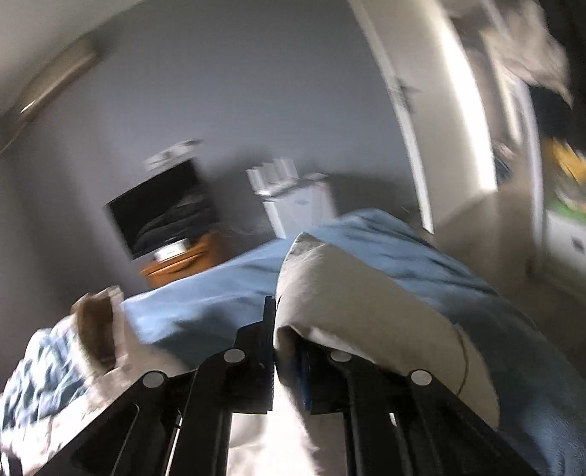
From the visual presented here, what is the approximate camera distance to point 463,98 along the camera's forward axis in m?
1.488

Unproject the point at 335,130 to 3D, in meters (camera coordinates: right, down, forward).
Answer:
(0.283, -0.719, 1.638)

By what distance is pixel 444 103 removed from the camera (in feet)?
4.732

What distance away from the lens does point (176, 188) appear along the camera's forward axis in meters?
1.467

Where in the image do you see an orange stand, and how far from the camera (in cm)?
(181, 261), 139.5 cm

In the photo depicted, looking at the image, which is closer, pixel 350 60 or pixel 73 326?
pixel 73 326

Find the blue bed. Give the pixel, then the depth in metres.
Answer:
(211,300), 0.597 metres

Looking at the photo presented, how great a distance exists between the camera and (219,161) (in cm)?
161.5

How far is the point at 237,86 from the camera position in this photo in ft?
4.913

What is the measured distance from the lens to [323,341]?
0.263 ft

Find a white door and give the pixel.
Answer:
(435, 92)

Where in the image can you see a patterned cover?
[32,389]

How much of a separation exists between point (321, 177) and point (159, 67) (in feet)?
4.571

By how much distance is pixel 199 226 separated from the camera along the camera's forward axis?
1.561m

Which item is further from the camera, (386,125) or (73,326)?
(386,125)

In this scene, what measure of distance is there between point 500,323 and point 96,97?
7.794 feet

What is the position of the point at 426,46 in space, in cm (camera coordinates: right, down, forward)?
(96.6, -136.9, 131.8)

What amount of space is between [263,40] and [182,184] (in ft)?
3.737

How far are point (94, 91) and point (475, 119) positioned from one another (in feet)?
9.750

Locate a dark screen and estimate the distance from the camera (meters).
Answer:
[157,211], 1.485 meters

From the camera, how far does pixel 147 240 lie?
5.010ft
